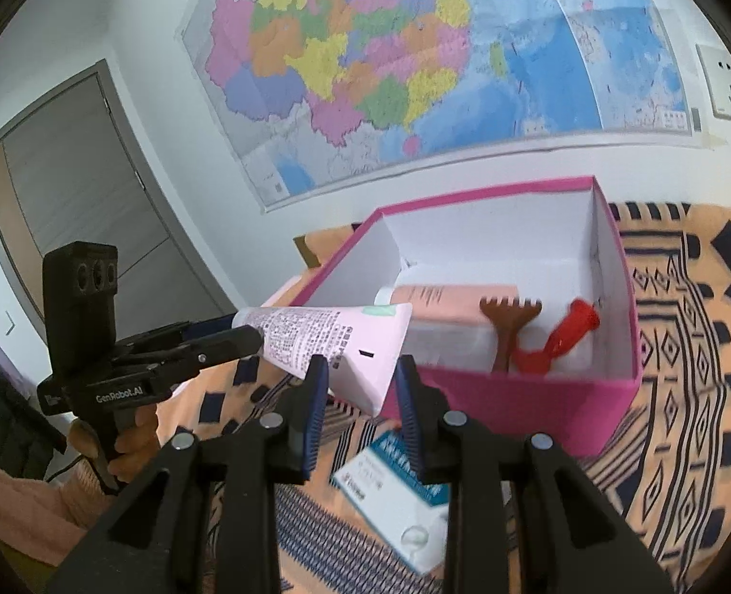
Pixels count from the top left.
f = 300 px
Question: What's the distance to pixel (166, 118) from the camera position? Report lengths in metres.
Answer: 0.769 metres

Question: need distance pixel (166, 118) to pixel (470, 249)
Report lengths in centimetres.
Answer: 115.2 centimetres

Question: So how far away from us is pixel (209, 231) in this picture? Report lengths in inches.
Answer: 46.1 inches

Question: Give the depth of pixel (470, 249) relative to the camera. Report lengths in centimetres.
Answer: 37.1 centimetres

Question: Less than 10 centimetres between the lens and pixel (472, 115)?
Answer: no

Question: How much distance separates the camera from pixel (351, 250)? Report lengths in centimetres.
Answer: 36.4 centimetres

